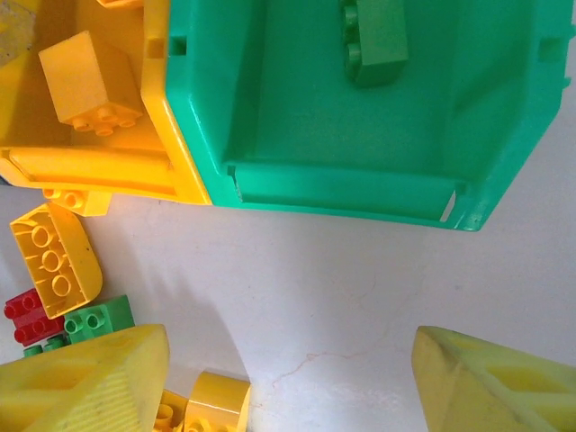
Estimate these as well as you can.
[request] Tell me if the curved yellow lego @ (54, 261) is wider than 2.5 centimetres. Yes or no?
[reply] yes
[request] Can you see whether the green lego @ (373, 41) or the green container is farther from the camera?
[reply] the green container
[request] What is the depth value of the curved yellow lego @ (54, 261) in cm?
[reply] 21.2 centimetres
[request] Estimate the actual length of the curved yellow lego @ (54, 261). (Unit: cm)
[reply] 6.5 centimetres
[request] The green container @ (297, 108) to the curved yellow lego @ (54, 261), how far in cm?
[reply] 17.0 centimetres
